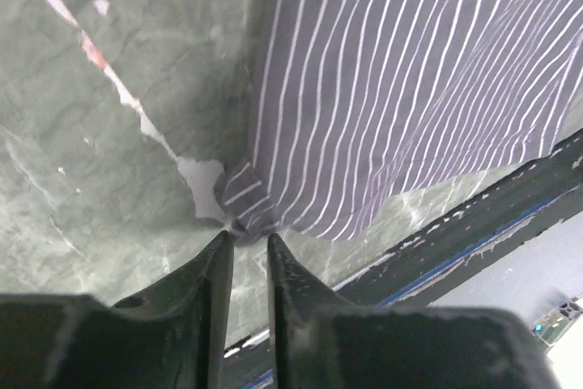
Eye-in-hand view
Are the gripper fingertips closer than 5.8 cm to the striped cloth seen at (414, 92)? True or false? false
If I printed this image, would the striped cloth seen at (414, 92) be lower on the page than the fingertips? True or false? false
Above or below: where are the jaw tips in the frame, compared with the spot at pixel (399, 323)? above
